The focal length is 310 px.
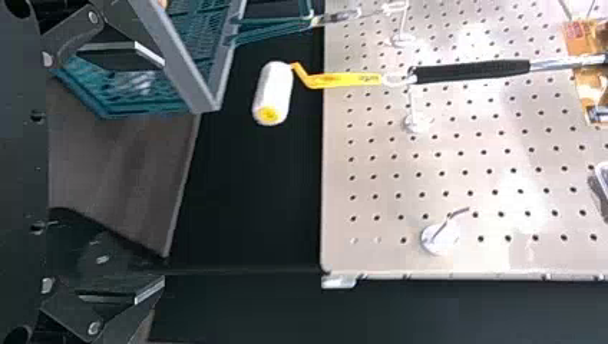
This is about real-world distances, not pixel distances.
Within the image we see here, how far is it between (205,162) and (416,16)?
0.465 meters

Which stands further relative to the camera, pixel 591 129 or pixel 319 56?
pixel 319 56

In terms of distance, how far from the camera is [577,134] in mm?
398

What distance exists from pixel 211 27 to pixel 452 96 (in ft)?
1.206

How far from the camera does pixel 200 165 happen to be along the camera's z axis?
22.53 inches

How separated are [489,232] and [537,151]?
0.134m

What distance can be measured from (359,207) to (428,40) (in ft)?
1.062

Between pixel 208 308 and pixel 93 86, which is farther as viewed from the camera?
pixel 208 308

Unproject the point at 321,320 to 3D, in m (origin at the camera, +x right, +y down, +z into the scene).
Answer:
(0.017, 0.201, 0.416)

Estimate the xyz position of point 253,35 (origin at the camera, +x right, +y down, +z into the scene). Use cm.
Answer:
(-7.7, -18.7, 42.8)

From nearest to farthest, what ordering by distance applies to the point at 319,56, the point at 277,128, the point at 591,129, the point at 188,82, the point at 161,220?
the point at 188,82 < the point at 591,129 < the point at 161,220 < the point at 277,128 < the point at 319,56

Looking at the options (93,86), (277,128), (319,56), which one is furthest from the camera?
(319,56)

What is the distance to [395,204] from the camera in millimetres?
391

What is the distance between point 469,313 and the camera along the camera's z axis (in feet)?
1.267

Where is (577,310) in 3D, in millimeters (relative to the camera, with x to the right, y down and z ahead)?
(319, 167, 368)

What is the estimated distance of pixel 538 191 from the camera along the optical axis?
370mm

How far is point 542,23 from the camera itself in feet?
1.640

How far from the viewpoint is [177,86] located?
33.5cm

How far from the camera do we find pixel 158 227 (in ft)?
1.620

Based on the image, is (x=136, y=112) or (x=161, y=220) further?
(x=161, y=220)

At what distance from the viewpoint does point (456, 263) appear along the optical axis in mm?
347

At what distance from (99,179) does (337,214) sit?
30.4cm

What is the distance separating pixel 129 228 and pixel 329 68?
394 millimetres
